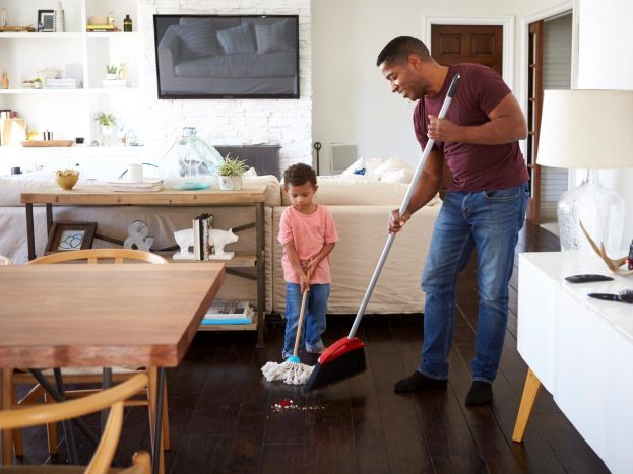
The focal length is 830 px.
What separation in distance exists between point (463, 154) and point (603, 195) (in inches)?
20.8

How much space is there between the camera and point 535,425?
9.93 feet

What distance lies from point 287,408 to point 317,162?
5744 millimetres

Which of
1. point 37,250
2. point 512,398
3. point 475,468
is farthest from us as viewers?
point 37,250

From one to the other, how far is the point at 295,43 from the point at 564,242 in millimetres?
5600

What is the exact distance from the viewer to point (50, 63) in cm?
853

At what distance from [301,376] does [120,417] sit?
7.20ft

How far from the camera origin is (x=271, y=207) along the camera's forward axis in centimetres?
435

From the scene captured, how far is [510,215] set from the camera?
10.1 feet

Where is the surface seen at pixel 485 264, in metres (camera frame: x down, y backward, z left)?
(0.10, -3.13, -0.64)

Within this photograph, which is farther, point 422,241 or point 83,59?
point 83,59

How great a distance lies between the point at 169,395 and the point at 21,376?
3.17 ft

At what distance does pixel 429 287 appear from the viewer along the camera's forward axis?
332cm

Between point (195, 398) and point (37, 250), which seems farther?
point (37, 250)

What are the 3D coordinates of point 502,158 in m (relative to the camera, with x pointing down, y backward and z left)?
(-0.29, -3.06, -0.69)

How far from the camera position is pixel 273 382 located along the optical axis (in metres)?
3.59

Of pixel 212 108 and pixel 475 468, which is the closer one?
pixel 475 468

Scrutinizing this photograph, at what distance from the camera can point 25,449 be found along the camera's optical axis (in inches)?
115

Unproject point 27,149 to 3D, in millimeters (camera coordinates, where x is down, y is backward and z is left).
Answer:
(-856, -8208, 2826)

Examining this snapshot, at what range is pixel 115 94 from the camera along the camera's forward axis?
338 inches

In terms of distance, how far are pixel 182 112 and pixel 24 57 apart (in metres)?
1.77

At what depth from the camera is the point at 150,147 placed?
8296mm

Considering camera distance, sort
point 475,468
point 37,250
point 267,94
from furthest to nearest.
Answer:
point 267,94
point 37,250
point 475,468
